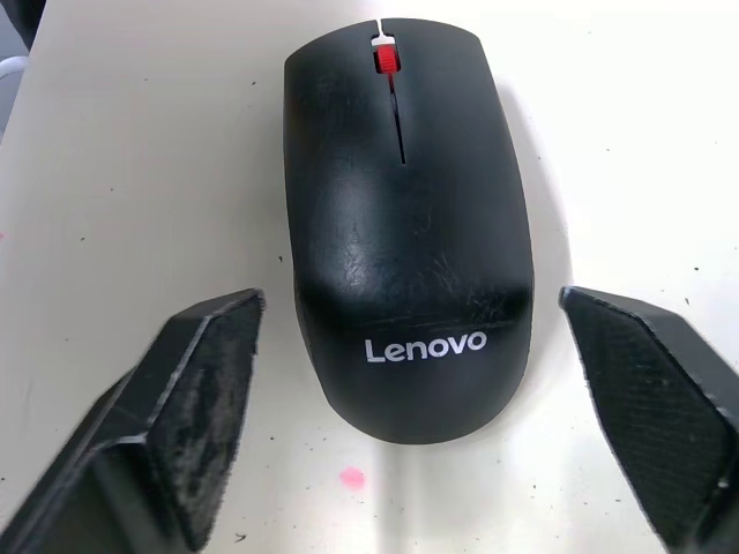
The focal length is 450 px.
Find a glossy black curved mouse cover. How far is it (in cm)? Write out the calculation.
Pixel: (409, 236)
Opposite edges: (292, 242), (525, 220)
Size in pixels = sqrt((525 - 292)**2 + (242 - 220)**2) = 234 px
Physical size ~ 5.7 cm
Depth = focal length * physical size / size in pixels = 450 * 5.7 / 234 = 11.0 cm
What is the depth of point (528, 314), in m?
0.102
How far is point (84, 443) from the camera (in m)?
0.054
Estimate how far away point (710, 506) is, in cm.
6.0
